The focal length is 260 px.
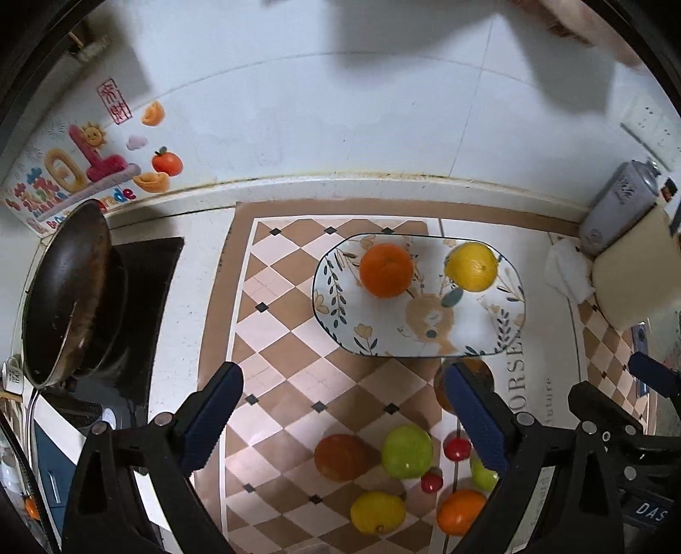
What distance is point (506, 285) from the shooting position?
0.31 m

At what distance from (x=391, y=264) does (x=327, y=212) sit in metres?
0.16

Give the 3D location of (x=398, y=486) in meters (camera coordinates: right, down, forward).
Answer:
(0.066, 0.232, 0.239)

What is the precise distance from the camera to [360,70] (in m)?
0.21

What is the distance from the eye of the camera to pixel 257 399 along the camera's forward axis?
0.29 metres

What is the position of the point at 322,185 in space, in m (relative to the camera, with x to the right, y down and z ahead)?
(-0.030, -0.159, 0.376)

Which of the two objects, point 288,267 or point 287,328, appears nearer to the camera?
point 287,328

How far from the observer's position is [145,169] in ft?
1.05

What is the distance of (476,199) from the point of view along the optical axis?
377 mm

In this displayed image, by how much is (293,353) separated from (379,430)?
0.14 m

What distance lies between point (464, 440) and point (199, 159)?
52.9 centimetres

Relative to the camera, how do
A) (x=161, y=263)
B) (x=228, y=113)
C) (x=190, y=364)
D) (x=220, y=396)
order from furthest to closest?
1. (x=161, y=263)
2. (x=190, y=364)
3. (x=228, y=113)
4. (x=220, y=396)

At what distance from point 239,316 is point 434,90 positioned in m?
0.38

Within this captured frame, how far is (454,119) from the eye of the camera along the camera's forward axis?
0.851 ft

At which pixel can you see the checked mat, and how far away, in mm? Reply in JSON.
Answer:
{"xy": [290, 341], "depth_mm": 317}

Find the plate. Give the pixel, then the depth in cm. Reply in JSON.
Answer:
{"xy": [383, 341], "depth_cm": 29.9}

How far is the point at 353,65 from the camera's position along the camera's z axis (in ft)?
0.68

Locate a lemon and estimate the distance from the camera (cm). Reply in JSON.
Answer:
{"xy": [470, 266], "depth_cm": 27.6}

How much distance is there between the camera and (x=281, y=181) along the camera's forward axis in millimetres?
372

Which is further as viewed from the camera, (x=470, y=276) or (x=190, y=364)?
(x=190, y=364)
